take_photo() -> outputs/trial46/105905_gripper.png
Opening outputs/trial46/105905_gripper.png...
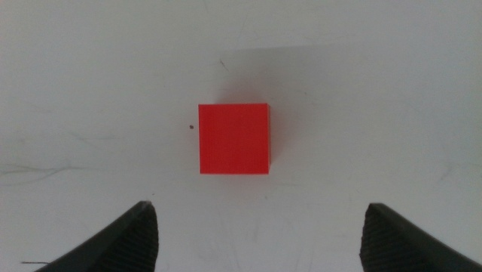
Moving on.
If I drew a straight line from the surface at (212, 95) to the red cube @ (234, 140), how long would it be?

about 6.6 centimeters

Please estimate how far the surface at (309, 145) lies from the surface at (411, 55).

about 10.8 centimeters

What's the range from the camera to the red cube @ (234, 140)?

about 24.3 centimeters

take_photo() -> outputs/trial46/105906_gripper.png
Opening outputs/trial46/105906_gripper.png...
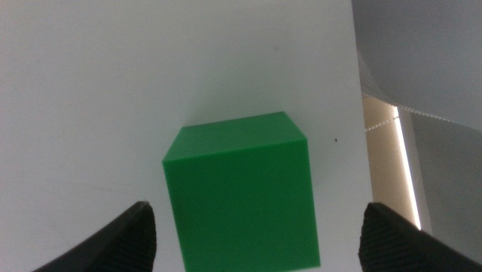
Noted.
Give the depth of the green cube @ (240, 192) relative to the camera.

about 11.8 centimeters

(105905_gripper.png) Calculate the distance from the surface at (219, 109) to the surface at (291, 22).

about 10.2 centimeters

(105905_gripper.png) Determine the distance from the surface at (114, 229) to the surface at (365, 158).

about 23.3 centimeters

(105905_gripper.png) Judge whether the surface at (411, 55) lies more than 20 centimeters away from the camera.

yes

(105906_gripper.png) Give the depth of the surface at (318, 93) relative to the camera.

about 16.6 centimeters

